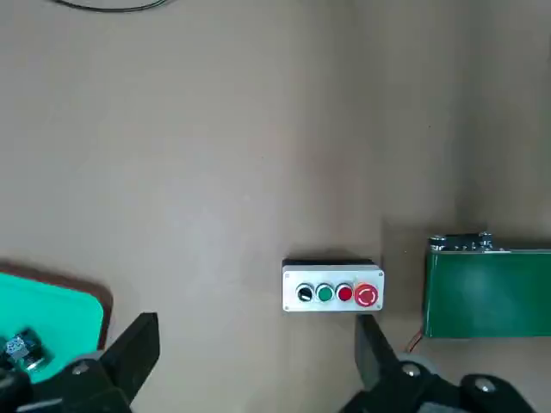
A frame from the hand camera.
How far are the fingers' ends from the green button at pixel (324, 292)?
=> 413mm
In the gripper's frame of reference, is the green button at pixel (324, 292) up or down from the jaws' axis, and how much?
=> 132mm down
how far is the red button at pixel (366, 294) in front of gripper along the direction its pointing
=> 378mm
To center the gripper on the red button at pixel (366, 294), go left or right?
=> right
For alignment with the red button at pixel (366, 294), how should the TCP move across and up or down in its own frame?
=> 148mm right / 135mm down
